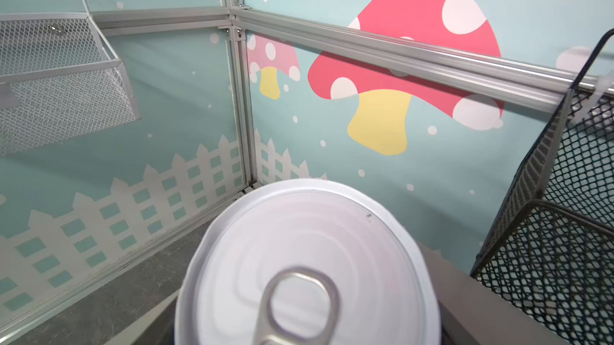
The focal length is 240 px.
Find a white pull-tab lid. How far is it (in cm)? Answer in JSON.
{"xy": [309, 224], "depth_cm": 8.7}
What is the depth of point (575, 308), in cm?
12.7
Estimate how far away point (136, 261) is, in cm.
51.5
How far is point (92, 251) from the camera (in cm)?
51.7
